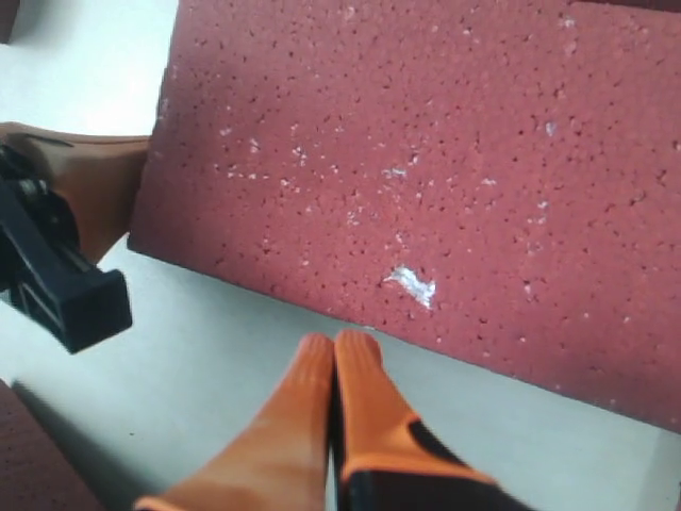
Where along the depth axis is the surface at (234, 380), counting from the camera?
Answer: Its depth is about 0.252 m.
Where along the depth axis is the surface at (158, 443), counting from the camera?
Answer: Its depth is about 0.265 m.
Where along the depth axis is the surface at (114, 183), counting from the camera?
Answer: Its depth is about 0.199 m.
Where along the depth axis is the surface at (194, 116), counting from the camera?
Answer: Its depth is about 0.195 m.
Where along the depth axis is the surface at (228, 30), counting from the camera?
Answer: Its depth is about 0.190 m.
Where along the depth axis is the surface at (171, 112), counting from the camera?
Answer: Its depth is about 0.197 m.
